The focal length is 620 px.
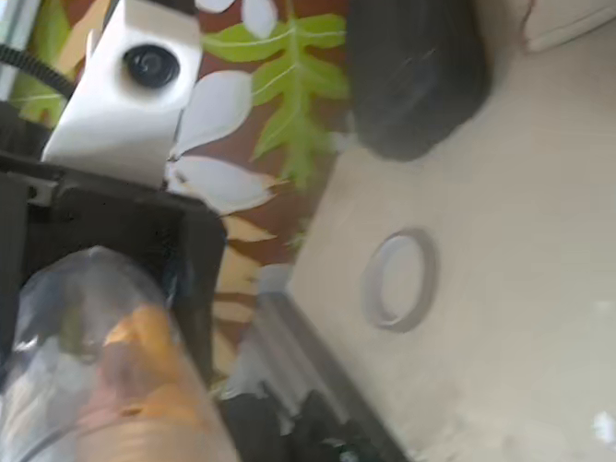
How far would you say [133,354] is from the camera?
16.8cm

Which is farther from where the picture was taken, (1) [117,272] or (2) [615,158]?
(2) [615,158]

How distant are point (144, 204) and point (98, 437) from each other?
0.127 metres

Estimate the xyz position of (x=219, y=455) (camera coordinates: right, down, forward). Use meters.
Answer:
(-0.021, 0.049, 0.147)

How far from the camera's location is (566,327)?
1.497 feet

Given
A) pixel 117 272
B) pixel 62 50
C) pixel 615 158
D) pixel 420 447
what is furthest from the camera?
pixel 62 50

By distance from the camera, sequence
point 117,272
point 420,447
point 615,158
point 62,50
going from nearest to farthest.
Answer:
1. point 117,272
2. point 615,158
3. point 420,447
4. point 62,50

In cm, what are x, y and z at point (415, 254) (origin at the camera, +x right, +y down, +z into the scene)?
(10.0, 2.0, 60.4)

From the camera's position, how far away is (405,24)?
1.997 feet

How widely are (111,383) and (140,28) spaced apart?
11.7 centimetres

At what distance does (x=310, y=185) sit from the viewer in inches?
33.41

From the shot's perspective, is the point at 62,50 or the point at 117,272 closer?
the point at 117,272

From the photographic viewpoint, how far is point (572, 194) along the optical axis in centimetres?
48.0

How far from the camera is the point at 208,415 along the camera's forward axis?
0.163 m

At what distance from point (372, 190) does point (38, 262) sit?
1.655 feet

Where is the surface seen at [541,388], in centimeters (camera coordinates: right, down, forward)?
(16.4, 10.3, 46.0)

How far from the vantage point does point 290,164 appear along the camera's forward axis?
2.712 ft

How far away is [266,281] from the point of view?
862 mm

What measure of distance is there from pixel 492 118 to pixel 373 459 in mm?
309

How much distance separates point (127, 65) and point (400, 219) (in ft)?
1.507

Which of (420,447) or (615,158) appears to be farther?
(420,447)

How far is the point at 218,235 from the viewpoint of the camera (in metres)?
0.260
